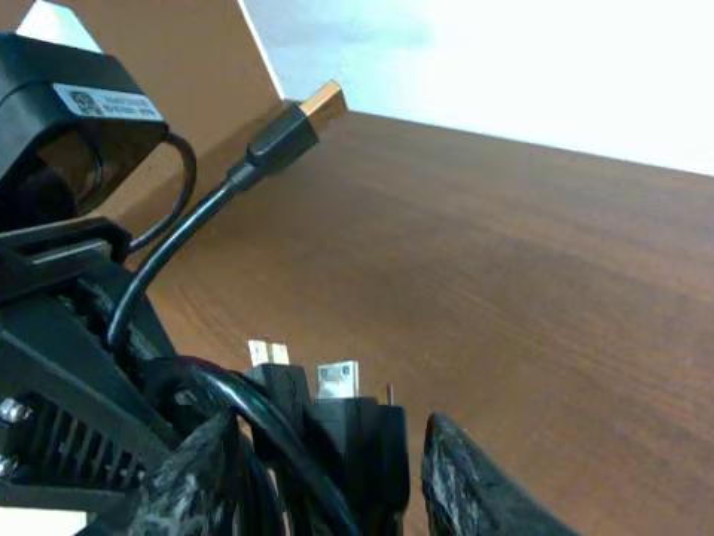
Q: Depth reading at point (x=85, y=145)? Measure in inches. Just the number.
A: 4.1
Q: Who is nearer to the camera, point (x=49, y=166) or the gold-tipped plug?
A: point (x=49, y=166)
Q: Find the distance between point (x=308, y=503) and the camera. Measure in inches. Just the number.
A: 3.9
